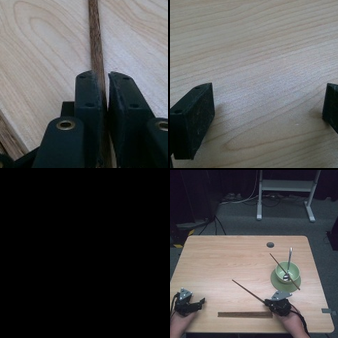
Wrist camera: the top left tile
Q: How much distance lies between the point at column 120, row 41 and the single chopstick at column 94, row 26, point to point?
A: around 2.1 cm
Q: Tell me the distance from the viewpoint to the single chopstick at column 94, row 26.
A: around 14.6 cm
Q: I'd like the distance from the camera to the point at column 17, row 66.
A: around 13.2 cm
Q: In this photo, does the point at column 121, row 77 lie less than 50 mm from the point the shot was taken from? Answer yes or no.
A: no
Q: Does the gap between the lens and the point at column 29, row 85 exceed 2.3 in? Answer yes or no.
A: yes
